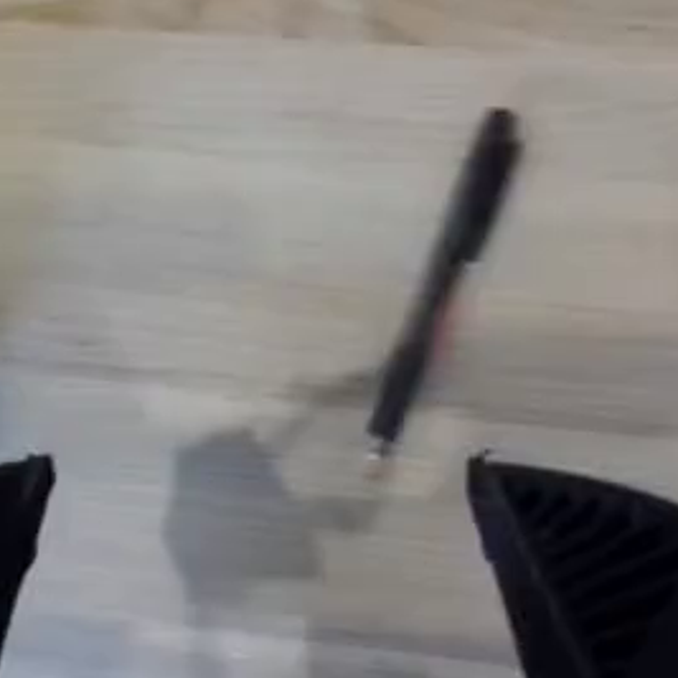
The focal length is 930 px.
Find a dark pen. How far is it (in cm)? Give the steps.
Pixel: (498, 143)
Edge pixels: (373, 458), (512, 111)
Apparent span = √((512 - 373)² + (458 - 111)²) = 374 px
Real span ≈ 13.6 cm
Distance = focal length × real span / apparent span = 930 × 13.6 / 374 = 33.8 cm
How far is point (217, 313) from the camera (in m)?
0.357
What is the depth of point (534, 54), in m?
0.346
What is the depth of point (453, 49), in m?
0.349
